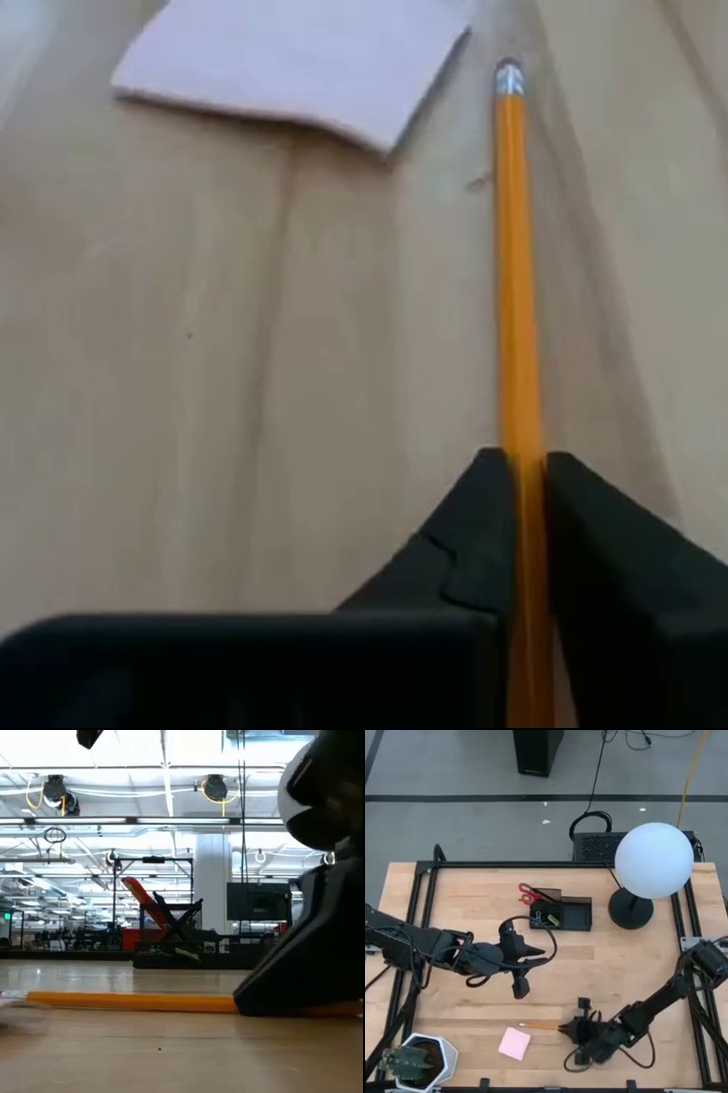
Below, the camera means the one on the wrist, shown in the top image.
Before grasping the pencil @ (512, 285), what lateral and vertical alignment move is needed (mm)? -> 1 millimetre to the left, then 27 millimetres up
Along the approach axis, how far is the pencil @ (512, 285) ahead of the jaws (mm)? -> 24 millimetres
